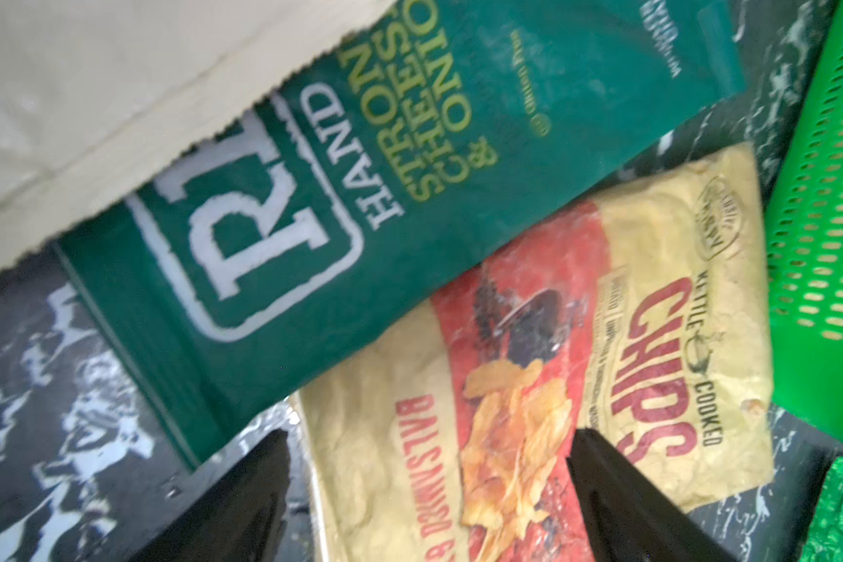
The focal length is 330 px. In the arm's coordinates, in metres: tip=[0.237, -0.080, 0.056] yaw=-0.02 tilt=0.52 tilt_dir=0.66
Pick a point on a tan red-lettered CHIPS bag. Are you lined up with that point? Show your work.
Tan red-lettered CHIPS bag: pixel (604, 327)
Going straight down, the gripper lands at: (411, 406)
Error right in the picture ≈ 0.099 m
Error up in the picture ≈ 0.012 m
Picture right, in the arm's axes = (cos(yaw), sin(yaw)) = (cos(-0.02), sin(-0.02)) = (1.000, -0.020)
Picture up, in the arm's axes = (-sin(yaw), cos(yaw)) = (0.020, 1.000)
Move = error right * picture right + error up * picture up = 0.099 * (1.000, -0.020) + 0.012 * (0.020, 1.000) = (0.099, 0.010) m
Goal = tip + move = (0.237, -0.080) + (0.099, 0.010) = (0.336, -0.070) m
Length of the move = sqrt(0.099^2 + 0.010^2) = 0.100 m
Lined up (within 0.02 m)? 0.100 >= 0.02, so no
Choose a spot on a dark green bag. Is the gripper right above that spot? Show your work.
Dark green bag: pixel (513, 81)
Going straight down, the gripper lands at: (411, 406)
Error right in the picture ≈ 0.045 m
Error up in the picture ≈ 0.109 m
Picture right, in the arm's axes = (cos(yaw), sin(yaw)) = (cos(-0.02), sin(-0.02)) = (1.000, -0.020)
Picture up, in the arm's axes = (-sin(yaw), cos(yaw)) = (0.020, 1.000)
Move = error right * picture right + error up * picture up = 0.045 * (1.000, -0.020) + 0.109 * (0.020, 1.000) = (0.047, 0.108) m
Goal = tip + move = (0.237, -0.080) + (0.047, 0.108) = (0.284, 0.028) m
Length of the move = sqrt(0.047^2 + 0.108^2) = 0.118 m
Lined up (within 0.02 m)? 0.118 >= 0.02, so no
